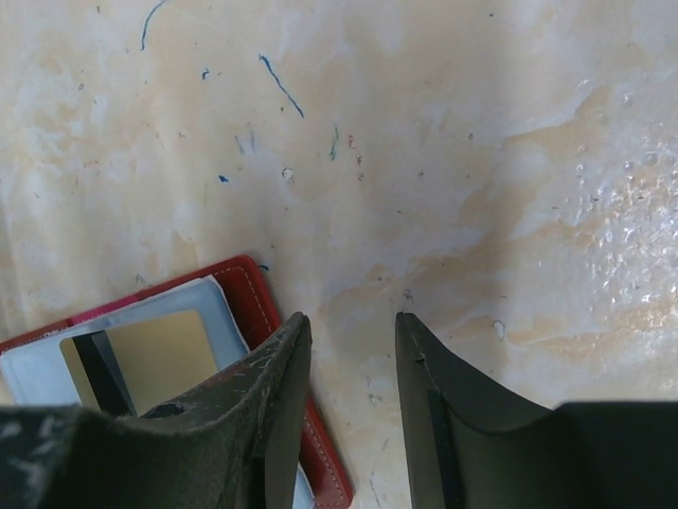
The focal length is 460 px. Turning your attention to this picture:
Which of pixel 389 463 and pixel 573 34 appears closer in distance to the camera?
pixel 573 34

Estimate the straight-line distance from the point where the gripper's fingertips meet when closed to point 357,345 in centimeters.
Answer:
1.5

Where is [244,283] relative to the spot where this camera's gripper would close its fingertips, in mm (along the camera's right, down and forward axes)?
(-39, -11, 18)

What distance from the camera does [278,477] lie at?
0.090 m

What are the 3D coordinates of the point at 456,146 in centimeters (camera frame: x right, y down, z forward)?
(3.5, -3.2, 13.3)

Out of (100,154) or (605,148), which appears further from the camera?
(100,154)

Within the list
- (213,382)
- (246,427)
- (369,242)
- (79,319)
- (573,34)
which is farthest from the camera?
(79,319)

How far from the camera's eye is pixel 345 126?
0.144 metres

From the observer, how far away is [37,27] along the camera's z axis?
18.2cm

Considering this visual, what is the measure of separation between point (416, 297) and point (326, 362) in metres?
0.043

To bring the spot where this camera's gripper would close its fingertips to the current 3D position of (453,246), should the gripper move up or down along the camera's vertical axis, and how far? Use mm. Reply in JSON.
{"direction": "up", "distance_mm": 24}

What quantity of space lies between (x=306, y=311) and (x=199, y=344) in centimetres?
4.1

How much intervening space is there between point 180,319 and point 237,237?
0.036 m

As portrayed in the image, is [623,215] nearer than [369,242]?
Yes

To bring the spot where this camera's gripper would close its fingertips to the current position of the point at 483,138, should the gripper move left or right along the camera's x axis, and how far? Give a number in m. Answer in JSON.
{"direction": "right", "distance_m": 0.036}

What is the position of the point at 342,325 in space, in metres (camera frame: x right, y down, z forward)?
(0.002, 0.025, 0.161)

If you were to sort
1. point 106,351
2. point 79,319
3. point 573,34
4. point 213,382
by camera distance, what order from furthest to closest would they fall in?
1. point 79,319
2. point 106,351
3. point 573,34
4. point 213,382

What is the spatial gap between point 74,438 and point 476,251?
0.398 feet

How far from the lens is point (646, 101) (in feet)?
0.369

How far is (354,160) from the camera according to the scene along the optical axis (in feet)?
0.478

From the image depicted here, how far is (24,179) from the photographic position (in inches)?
7.99

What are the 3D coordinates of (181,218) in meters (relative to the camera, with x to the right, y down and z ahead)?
(-0.059, -0.013, 0.176)

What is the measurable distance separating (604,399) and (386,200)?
9.0cm

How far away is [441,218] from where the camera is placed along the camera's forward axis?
139mm

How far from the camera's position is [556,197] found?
4.95 inches

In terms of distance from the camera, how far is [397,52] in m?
0.133

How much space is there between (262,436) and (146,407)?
0.391 feet
